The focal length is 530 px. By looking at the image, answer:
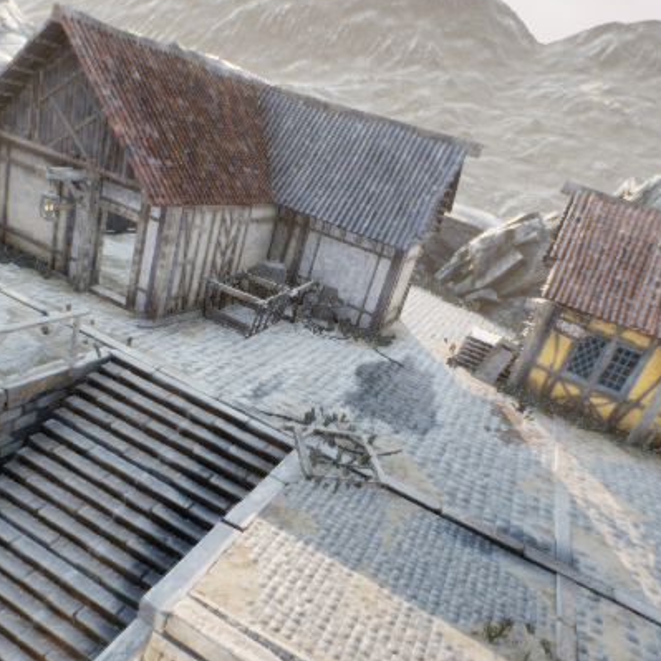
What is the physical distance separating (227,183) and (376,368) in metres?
6.23

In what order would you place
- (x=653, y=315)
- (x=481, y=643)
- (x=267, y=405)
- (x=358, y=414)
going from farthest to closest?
(x=653, y=315) > (x=358, y=414) > (x=267, y=405) > (x=481, y=643)

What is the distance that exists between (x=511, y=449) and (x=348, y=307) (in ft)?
21.8

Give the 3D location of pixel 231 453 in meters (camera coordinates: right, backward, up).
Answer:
(-1.82, -9.52, -2.25)

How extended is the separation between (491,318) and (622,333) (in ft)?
29.5

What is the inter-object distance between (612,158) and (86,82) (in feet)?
262

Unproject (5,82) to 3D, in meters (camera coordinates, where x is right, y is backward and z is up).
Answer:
(-7.31, -11.87, 5.56)

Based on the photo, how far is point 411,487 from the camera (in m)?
9.43

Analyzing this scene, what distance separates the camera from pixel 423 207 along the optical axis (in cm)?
1510

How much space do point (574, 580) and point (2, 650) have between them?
29.1 ft

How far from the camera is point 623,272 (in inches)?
574

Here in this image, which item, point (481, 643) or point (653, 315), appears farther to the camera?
point (653, 315)

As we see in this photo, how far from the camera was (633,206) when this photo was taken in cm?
1529

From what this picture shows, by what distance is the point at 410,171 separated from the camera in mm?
15663

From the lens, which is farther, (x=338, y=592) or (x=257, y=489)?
(x=257, y=489)

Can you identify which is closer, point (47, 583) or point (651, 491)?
point (47, 583)

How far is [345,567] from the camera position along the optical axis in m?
7.30

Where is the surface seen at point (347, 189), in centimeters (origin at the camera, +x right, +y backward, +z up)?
(46, -1568, 408)

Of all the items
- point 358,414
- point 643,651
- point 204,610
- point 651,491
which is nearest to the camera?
point 204,610

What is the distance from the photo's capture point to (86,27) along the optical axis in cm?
1124

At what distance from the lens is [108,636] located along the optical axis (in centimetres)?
771

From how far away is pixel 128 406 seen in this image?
10162 mm

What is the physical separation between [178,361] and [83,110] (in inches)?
238
